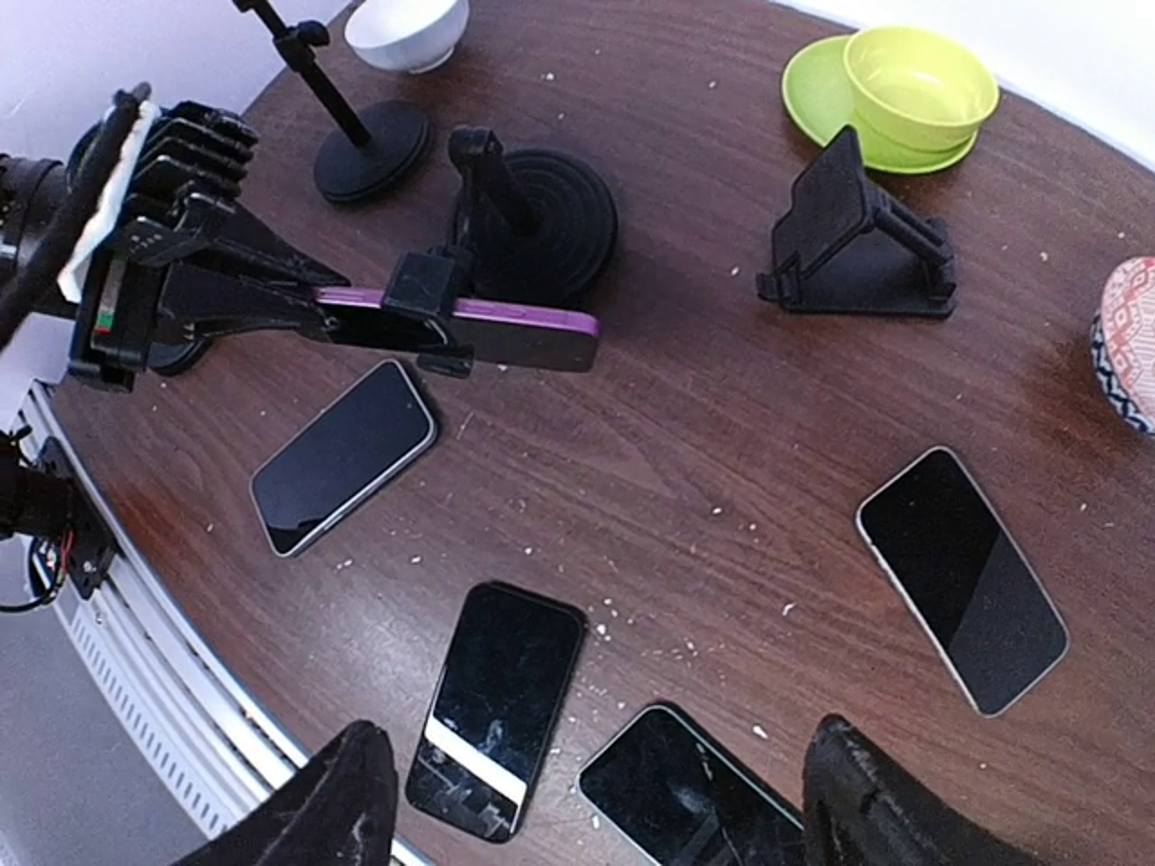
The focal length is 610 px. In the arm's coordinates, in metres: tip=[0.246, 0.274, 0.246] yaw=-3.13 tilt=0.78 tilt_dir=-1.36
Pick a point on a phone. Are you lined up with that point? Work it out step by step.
Phone: at (935, 536)
Where the gripper would land if lowered vertically: (685, 676)
Offset right in the picture ~ 0.142 m
Offset up in the picture ~ 0.061 m
Picture right, in the arm's axes = (cos(yaw), sin(yaw)) = (cos(-3.13), sin(-3.13)) = (-1.000, -0.012)
Picture up, in the arm's axes = (-sin(yaw), cos(yaw)) = (0.012, -1.000)
Move = offset right * picture right + offset up * picture up = 0.142 * (-1.000, -0.012) + 0.061 * (0.012, -1.000) = (-0.141, -0.063) m
Target = tip + move = (0.246, 0.274) + (-0.141, -0.063) = (0.105, 0.211) m
Length of the move = sqrt((-0.141)**2 + (-0.063)**2) = 0.154 m
Lined up (within 0.02 m)? 0.154 >= 0.02, so no
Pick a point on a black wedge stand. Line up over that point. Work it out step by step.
Black wedge stand: at (836, 224)
Where the gripper would land if lowered vertically: (685, 676)
Offset right in the picture ~ 0.098 m
Offset up in the picture ~ 0.213 m
Picture right, in the arm's axes = (cos(yaw), sin(yaw)) = (cos(-3.13), sin(-3.13)) = (-1.000, -0.012)
Picture up, in the arm's axes = (-sin(yaw), cos(yaw)) = (0.012, -1.000)
Move = offset right * picture right + offset up * picture up = 0.098 * (-1.000, -0.012) + 0.213 * (0.012, -1.000) = (-0.095, -0.214) m
Target = tip + move = (0.246, 0.274) + (-0.095, -0.214) = (0.151, 0.060) m
Length of the move = sqrt((-0.095)**2 + (-0.214)**2) = 0.234 m
Lined up before the move (within 0.02 m)? 0.234 >= 0.02, so no
